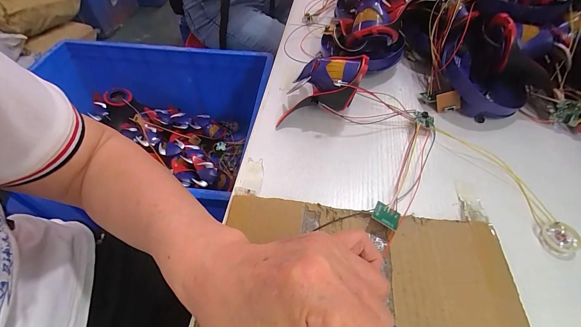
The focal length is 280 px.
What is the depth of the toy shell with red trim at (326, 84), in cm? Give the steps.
Edge pixels: (275, 127), (368, 57)
Physical size ≈ 13.0 cm
Apparent size = √((368 - 275)² + (127 - 57)²) = 116 px
Distance = focal length × physical size / apparent size = 280 × 13.0 / 116 = 31.4 cm
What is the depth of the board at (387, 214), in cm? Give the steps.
Edge pixels: (373, 208), (398, 223)
Physical size ≈ 2.4 cm
Apparent size = √((398 - 373)² + (223 - 208)²) = 29 px
Distance = focal length × physical size / apparent size = 280 × 2.4 / 29 = 23.2 cm
